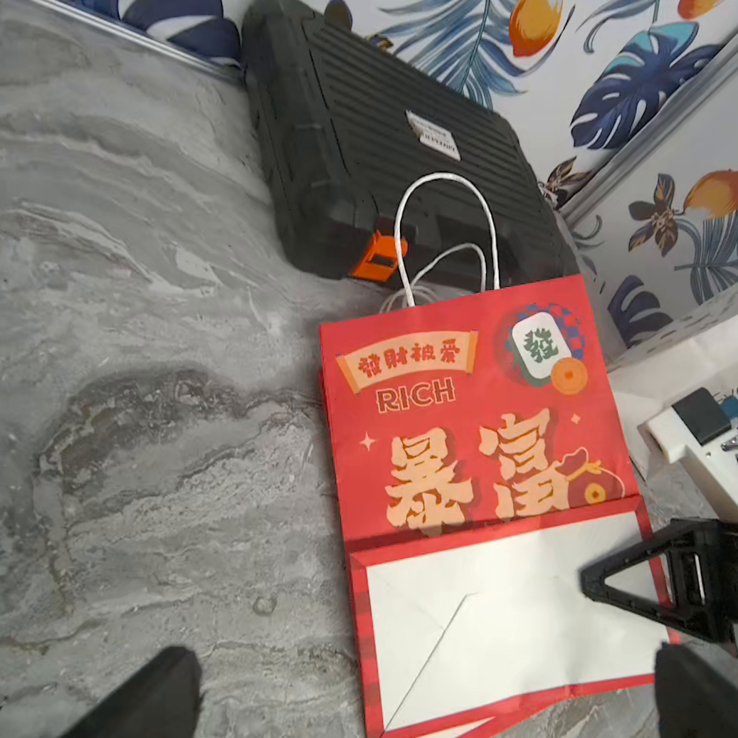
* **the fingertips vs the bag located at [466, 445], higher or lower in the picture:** lower
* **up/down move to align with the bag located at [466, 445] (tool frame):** down: 0.091 m
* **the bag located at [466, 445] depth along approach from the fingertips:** 0.231 m
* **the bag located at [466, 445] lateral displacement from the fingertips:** right: 0.027 m
